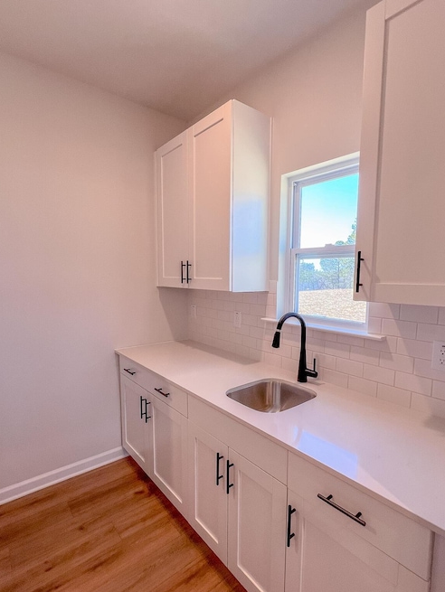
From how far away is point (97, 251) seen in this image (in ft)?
7.42

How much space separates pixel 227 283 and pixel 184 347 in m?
0.91

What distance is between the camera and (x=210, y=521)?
1466 millimetres

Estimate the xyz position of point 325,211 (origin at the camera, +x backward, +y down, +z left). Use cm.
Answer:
(-171, -48, -59)

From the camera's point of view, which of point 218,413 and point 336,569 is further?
point 218,413

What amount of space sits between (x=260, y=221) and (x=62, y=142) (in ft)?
4.64

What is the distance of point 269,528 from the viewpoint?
113cm

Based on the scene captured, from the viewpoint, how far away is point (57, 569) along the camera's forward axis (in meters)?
1.51

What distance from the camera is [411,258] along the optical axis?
3.26ft

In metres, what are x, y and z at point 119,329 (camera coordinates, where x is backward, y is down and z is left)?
(-2.40, 0.27, 0.79)

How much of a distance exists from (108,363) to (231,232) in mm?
1407

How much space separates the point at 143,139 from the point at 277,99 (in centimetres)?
111

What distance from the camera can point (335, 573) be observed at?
2.96 feet

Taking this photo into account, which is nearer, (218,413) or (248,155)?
(218,413)

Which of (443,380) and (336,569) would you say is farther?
(443,380)

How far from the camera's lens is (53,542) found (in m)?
1.67

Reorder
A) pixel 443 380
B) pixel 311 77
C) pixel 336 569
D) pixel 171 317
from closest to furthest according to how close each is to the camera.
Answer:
pixel 336 569 → pixel 443 380 → pixel 311 77 → pixel 171 317

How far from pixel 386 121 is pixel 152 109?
6.50 ft

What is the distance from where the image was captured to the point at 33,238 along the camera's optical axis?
2.01 metres

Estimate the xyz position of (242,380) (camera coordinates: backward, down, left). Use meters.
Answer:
(-1.66, 0.47, -0.12)

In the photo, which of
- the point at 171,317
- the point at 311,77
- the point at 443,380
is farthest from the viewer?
the point at 171,317

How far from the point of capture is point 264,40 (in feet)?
5.54

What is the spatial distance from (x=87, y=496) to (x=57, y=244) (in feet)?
5.52
